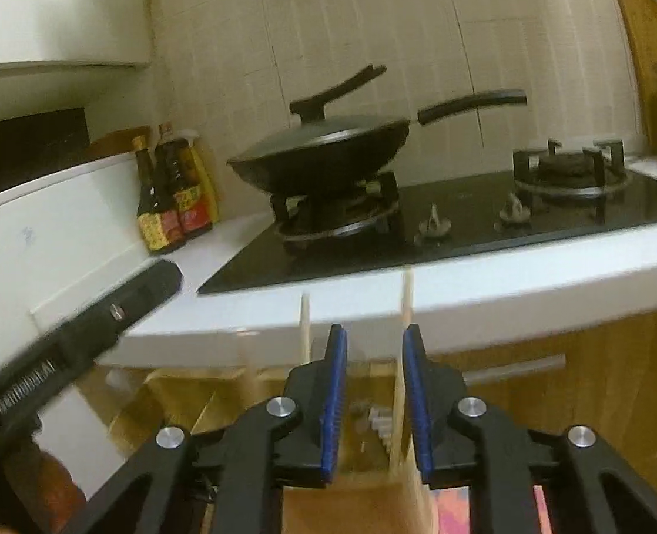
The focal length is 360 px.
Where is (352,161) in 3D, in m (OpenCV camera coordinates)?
(0.033, -0.150, 0.498)

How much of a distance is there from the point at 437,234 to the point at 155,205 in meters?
0.619

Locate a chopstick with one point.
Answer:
(400, 387)

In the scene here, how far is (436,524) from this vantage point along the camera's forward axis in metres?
0.209

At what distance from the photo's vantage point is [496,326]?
28.9cm

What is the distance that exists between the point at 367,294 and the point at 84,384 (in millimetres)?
546

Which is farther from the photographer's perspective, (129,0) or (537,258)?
(129,0)

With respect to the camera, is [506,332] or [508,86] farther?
[508,86]

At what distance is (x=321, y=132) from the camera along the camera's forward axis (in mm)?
480

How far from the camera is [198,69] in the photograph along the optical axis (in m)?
0.825

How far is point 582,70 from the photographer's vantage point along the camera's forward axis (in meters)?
0.615

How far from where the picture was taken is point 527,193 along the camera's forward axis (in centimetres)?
49.8

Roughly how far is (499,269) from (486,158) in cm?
56.0

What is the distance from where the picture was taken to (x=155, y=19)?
78.3 centimetres

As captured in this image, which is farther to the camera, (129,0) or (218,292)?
(129,0)

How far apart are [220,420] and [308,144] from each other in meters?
0.356

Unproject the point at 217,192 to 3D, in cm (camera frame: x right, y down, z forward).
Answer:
(-31.3, -20.2, 95.5)

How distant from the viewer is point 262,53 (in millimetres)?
781
